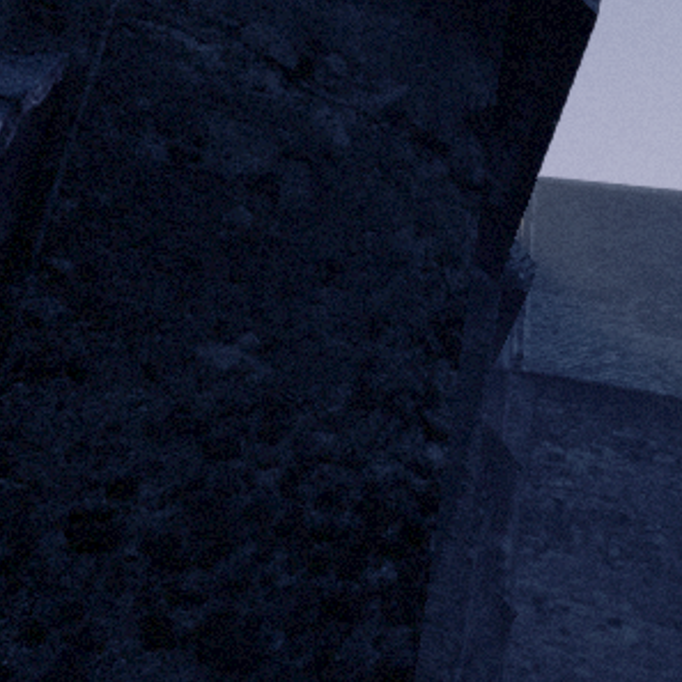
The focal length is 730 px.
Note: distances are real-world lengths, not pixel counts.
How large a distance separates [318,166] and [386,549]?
7.39 ft

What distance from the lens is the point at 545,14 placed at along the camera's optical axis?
552cm

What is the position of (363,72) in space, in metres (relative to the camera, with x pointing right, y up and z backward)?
(0.13, 1.67, -4.48)

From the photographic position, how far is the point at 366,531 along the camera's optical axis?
4.41 metres

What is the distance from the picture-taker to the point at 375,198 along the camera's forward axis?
4.52m

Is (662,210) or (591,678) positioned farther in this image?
(662,210)

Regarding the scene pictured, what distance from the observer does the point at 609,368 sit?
17.1 metres

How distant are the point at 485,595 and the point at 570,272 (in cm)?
864

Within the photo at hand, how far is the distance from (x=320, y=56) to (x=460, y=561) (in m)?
7.93

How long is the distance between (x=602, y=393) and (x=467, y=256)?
1290 centimetres

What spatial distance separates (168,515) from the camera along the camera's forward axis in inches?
139

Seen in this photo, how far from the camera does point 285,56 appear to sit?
13.3 feet

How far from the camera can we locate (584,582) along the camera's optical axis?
53.7ft

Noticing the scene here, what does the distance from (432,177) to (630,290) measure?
15.4m

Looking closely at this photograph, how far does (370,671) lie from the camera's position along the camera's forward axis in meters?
4.42

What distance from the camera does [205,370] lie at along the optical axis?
3670 mm

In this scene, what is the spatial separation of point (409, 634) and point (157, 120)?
3273 millimetres

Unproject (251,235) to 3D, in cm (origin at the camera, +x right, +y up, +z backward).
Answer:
(-49, 57, -388)

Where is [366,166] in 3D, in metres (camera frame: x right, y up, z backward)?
(0.13, 1.07, -4.48)

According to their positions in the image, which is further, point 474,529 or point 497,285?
point 474,529

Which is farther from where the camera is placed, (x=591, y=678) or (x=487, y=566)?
(x=591, y=678)

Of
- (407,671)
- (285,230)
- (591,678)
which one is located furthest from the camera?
(591,678)

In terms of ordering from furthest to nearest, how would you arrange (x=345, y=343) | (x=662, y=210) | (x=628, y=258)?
(x=662, y=210) → (x=628, y=258) → (x=345, y=343)
